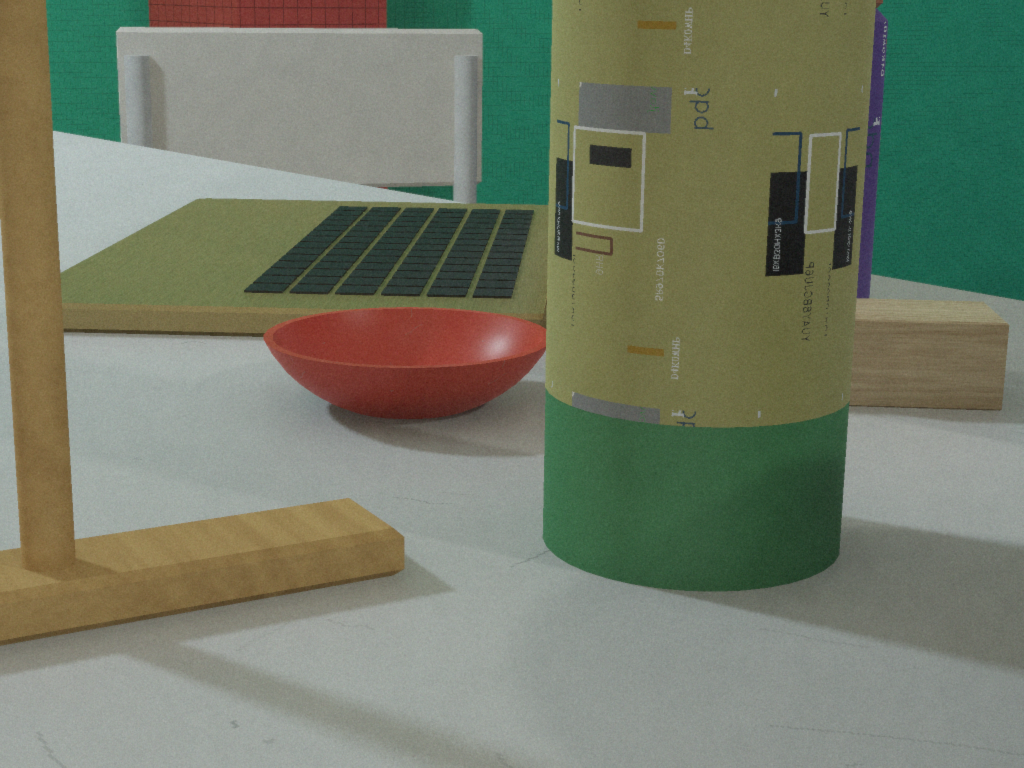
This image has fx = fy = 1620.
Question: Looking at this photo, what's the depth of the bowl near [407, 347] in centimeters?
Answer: 58.1

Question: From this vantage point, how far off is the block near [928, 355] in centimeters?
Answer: 54.5

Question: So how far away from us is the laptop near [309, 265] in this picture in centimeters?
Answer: 73.7

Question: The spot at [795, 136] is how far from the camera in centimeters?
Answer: 35.9

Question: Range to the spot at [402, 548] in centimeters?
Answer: 38.6

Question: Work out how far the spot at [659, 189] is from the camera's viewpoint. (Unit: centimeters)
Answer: 36.1

